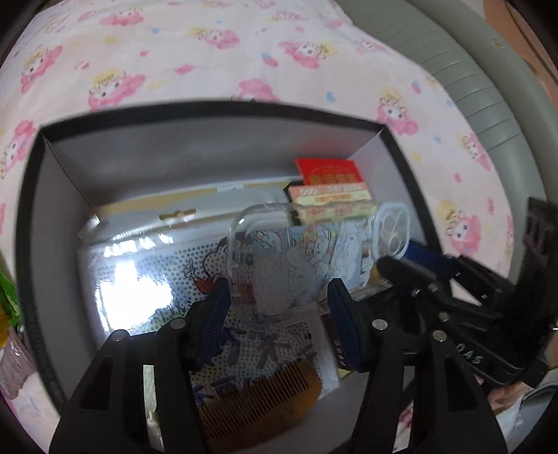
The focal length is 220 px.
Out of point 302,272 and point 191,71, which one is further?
point 191,71

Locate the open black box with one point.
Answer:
(31, 217)

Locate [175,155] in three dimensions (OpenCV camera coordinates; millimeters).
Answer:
(-67, -48, 125)

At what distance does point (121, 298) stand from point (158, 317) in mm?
26

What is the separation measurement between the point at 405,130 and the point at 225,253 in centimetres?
29.9

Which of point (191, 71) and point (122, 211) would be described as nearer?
point (122, 211)

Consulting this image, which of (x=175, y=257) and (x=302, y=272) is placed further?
(x=302, y=272)

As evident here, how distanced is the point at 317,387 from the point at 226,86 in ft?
1.01

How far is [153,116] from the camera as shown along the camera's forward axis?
0.288ft

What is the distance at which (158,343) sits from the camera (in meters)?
0.06

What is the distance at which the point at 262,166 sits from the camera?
0.18 meters

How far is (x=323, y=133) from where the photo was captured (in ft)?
0.52

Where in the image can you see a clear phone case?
(293, 265)

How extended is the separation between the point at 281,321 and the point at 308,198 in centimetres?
9.9

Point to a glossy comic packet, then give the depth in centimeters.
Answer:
(146,279), 11.0 centimeters

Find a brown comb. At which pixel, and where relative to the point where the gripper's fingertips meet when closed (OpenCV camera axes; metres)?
(264, 394), offset (-0.008, 0.080, -0.016)

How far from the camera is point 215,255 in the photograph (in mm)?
132

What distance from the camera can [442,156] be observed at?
241 mm

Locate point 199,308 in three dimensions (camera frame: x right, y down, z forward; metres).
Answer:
(-0.035, 0.037, 0.088)

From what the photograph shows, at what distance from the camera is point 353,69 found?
0.25 meters

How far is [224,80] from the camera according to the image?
7.95 inches

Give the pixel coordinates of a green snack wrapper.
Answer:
(7, 297)

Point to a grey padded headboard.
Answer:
(481, 80)
